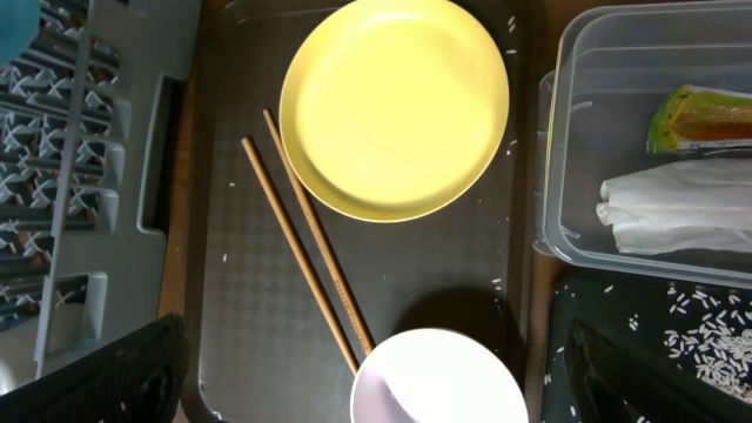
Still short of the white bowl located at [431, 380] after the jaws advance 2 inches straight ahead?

Yes.

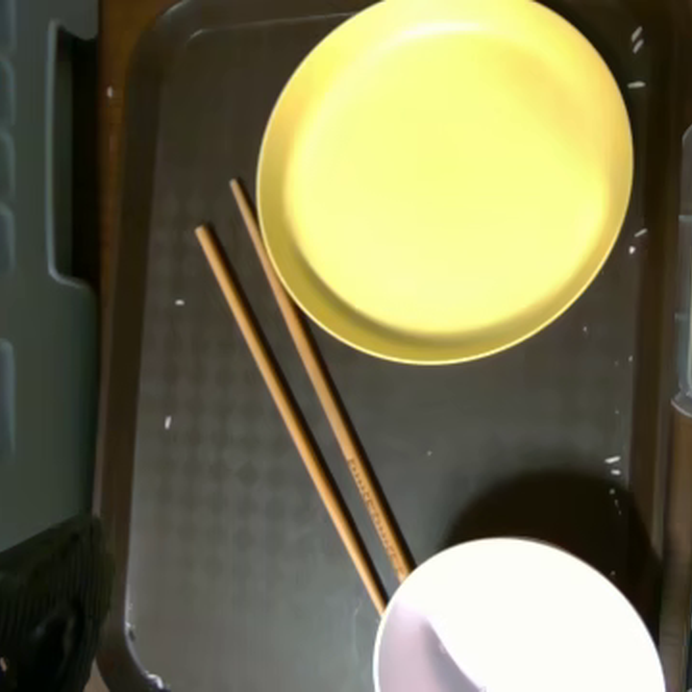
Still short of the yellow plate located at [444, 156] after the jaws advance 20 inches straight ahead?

No.

